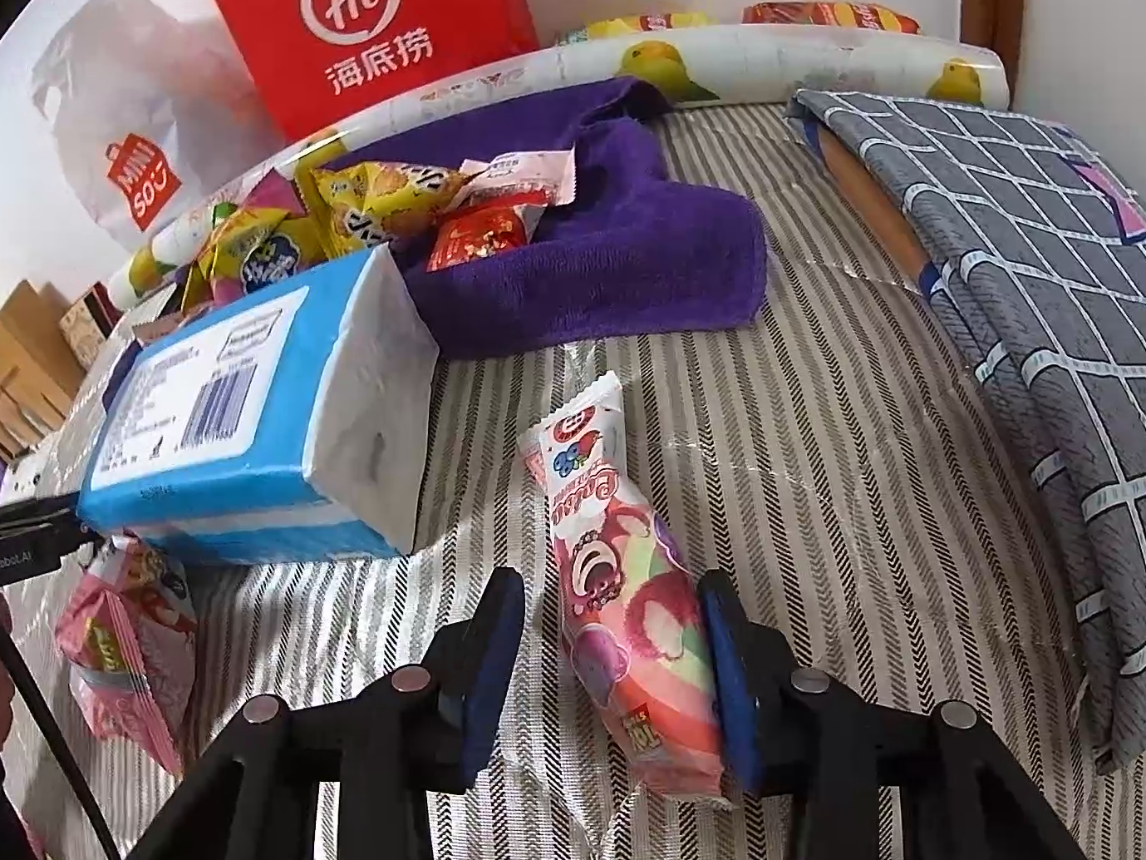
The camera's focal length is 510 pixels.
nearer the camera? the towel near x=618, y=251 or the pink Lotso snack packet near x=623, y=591 the pink Lotso snack packet
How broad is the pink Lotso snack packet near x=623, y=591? roughly 3.0 cm
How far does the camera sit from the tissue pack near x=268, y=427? roughly 11.1 cm
